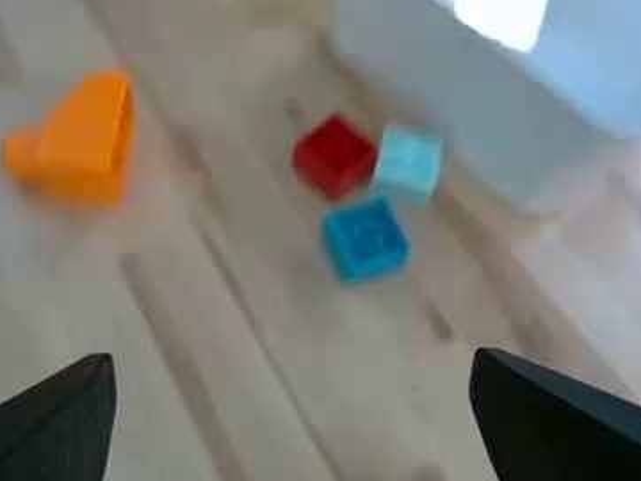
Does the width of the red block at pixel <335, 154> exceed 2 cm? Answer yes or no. yes
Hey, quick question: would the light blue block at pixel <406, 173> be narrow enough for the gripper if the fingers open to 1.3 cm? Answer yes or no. no
